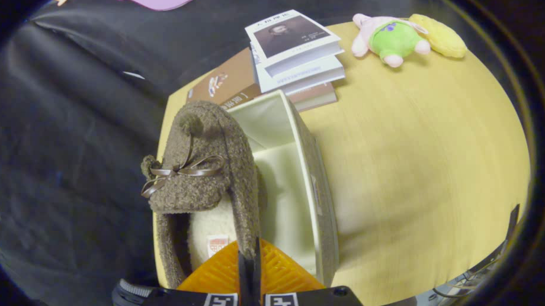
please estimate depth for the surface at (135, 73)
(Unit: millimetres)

It's about 670 mm away.

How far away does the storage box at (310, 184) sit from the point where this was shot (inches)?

The camera is 6.7 in from the storage box at (310, 184).

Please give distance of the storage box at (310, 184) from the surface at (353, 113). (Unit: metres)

Around 0.260 m.

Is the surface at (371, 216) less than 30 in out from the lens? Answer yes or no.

yes

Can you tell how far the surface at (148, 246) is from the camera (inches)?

21.7 in from the camera.

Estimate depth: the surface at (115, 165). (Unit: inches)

Roughly 21.5 in.

